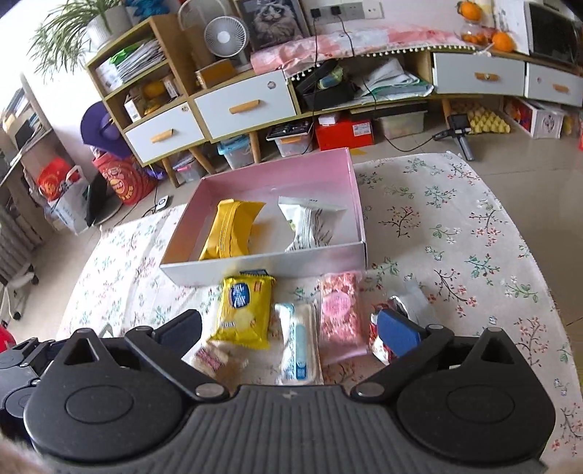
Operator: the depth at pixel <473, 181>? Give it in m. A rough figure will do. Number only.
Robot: 0.32
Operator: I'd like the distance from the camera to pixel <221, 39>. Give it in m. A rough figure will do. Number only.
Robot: 0.80
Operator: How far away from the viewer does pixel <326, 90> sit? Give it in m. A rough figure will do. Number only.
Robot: 0.85
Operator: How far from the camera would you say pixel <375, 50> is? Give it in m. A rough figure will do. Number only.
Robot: 0.73
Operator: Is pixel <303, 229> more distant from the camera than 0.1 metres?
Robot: Yes.
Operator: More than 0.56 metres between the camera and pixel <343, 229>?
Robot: No.
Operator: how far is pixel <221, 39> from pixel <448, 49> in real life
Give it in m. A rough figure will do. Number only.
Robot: 0.86
